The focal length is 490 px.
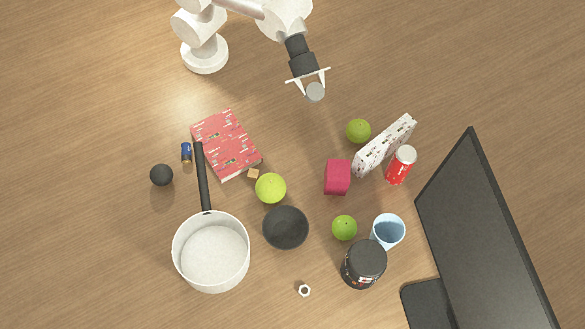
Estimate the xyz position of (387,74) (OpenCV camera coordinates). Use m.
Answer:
(0.273, -0.260, 1.414)

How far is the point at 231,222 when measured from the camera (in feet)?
3.761

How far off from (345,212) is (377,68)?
458 millimetres

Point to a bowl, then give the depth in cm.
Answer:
[285, 227], 119.6 cm

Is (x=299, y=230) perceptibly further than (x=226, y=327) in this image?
Yes

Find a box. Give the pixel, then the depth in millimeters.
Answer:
[382,145], 1201 millimeters

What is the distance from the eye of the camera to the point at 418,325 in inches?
43.50

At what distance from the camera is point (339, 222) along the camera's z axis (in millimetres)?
1156

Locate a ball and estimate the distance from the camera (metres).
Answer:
(161, 175), 1.186 metres

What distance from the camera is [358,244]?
1061 millimetres

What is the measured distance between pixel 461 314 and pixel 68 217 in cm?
92.3

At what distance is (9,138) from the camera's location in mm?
1269

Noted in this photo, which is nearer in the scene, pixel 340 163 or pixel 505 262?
pixel 505 262

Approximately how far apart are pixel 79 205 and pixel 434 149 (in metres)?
0.918

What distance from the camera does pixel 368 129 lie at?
1.270 meters

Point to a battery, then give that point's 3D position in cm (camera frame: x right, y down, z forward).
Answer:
(186, 153), at (-26.9, -2.9, 124.6)

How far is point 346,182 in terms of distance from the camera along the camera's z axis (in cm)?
116.7

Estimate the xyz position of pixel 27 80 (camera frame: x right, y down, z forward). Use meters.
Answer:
(-0.727, -0.230, 1.347)

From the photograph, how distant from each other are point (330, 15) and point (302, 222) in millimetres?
677

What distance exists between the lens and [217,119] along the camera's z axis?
1290mm
